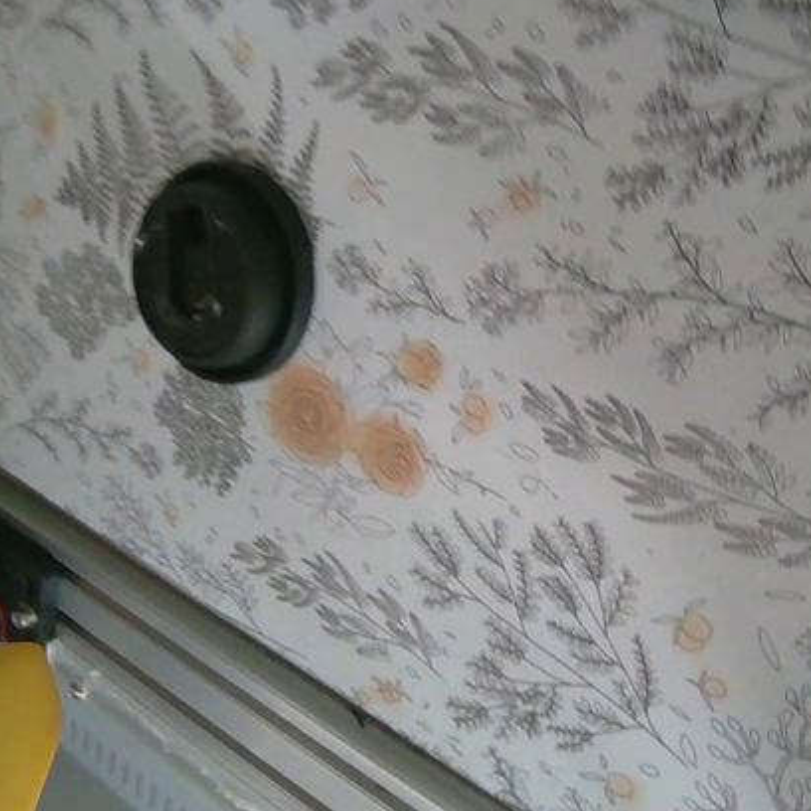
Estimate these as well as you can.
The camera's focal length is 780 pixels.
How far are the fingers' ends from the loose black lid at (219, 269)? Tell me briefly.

About 0.229m from the loose black lid at (219, 269).

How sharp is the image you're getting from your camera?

Slightly blurry and grainy

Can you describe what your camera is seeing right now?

A round black plastic lid sits on a white surface printed with grey foliage and orange flowers, with a metal rail and part of something yellow at the lower left.

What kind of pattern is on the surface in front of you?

Grey leaves and orange flowers on white

